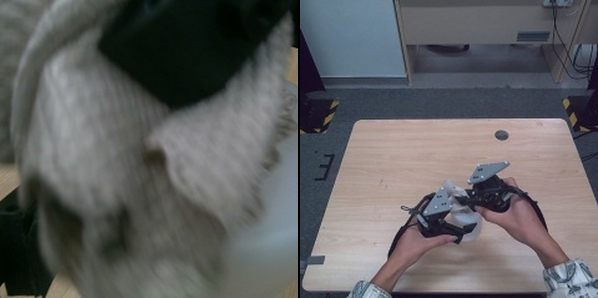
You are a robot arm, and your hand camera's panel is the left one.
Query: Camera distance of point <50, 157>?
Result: ~43 mm.
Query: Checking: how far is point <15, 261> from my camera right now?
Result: ~69 mm.
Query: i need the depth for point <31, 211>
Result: ~69 mm.
